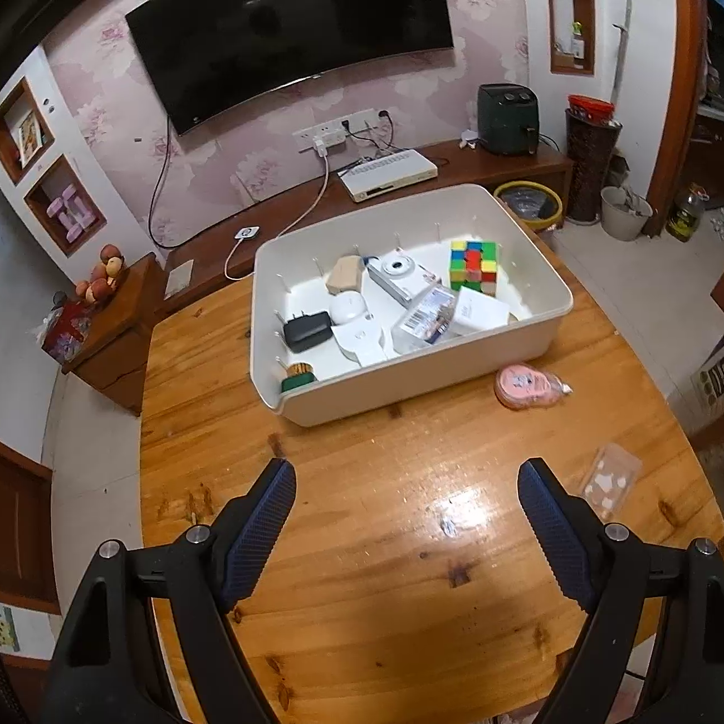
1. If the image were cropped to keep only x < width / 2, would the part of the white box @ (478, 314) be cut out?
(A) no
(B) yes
B
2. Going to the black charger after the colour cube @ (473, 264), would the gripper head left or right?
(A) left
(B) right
A
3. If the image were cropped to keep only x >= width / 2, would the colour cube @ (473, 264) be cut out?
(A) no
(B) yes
A
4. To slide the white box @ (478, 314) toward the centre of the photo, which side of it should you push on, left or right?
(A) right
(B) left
A
